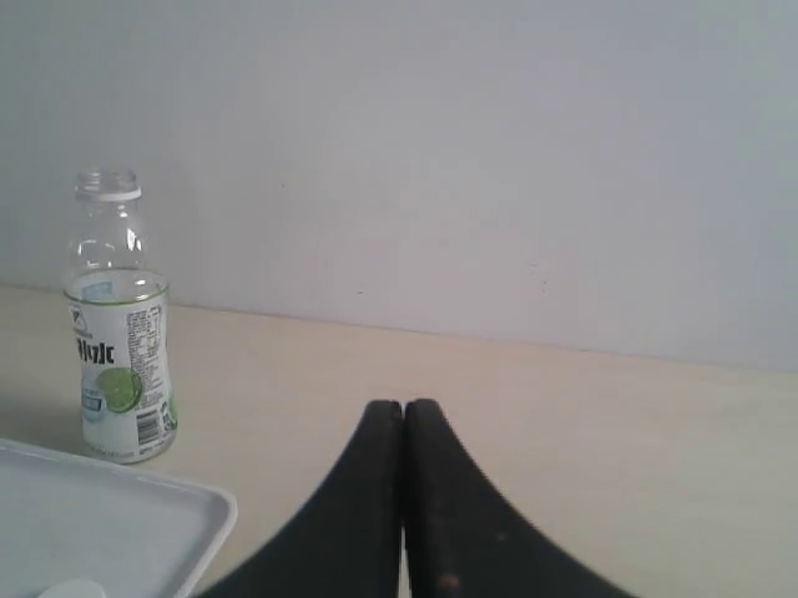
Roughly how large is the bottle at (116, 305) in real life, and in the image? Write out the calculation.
True size ≈ 22.0 cm
Edge pixels: (108, 170), (127, 462)
Apparent size = √((127 − 108)² + (462 − 170)²) = 293 px
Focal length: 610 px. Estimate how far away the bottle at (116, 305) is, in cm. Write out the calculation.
Distance = focal length × true size ÷ apparent size = 610 × 22.0 ÷ 293 = 45.8 cm
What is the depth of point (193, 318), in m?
0.73
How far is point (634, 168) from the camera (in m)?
0.62
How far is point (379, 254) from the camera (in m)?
0.70
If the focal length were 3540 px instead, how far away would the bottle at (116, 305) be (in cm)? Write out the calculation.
Distance = focal length × true size ÷ apparent size = 3540 × 22.0 ÷ 293 = 265.8 cm
